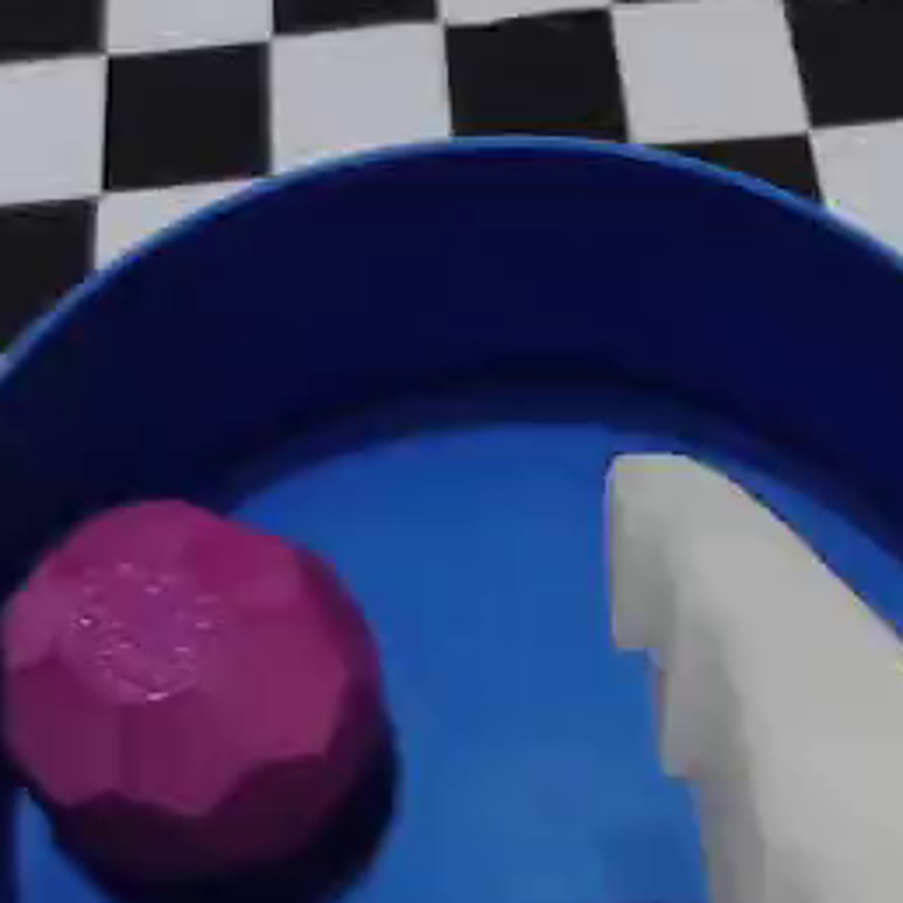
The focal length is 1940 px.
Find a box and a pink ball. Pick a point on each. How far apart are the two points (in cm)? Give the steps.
Box: pixel (344, 278), depth ≈ 17.8 cm
Pink ball: pixel (194, 677), depth ≈ 15.4 cm
Difference across the image ≈ 3.4 cm
Depth difference = 17.8 - 15.4 = 2.4 cm
Total distance = √(difference across the image² + depth difference²) = √(3.4² + 2.4²) = 4.2 cm
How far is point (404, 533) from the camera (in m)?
0.189
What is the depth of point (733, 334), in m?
0.180
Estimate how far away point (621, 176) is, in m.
0.166
